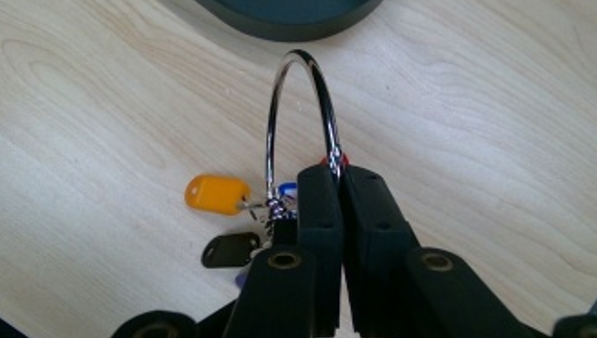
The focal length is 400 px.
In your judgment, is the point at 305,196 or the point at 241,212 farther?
the point at 241,212

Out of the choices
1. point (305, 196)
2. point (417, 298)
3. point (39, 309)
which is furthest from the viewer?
point (39, 309)

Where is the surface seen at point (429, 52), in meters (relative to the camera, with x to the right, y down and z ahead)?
(0.085, -0.075, 0.257)

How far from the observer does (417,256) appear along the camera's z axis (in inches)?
2.93

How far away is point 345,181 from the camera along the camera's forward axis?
11.0 cm

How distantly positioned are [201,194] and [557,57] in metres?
0.245

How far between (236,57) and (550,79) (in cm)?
20.4

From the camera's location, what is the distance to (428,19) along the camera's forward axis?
25.7 cm

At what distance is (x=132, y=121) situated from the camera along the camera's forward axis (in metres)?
0.250

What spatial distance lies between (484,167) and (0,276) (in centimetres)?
31.4

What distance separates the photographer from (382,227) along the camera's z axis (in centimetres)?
8.0

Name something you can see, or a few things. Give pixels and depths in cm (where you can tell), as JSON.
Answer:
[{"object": "ring", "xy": [296, 114]}, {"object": "black fob", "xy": [230, 247]}, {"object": "orange fob", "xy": [214, 192], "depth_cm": 23.6}, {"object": "tray", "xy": [302, 2], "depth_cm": 25.2}]

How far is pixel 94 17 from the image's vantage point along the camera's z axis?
251 millimetres

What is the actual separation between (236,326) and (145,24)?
0.241m

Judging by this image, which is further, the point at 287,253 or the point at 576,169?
the point at 576,169

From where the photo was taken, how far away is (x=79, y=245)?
0.810 ft

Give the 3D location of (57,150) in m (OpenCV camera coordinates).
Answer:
(-0.150, -0.011, 0.248)

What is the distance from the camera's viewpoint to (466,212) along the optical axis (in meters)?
0.254
